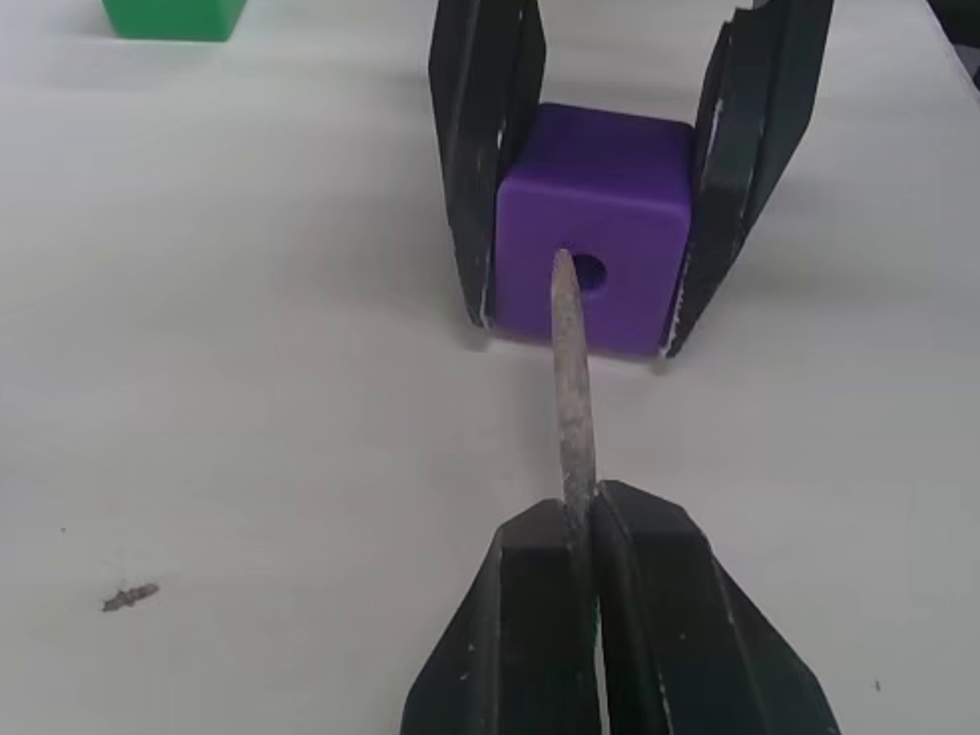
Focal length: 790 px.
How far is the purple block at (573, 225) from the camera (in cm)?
12.1
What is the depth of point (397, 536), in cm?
11.7
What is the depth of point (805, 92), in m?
0.12
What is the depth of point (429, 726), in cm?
6.5
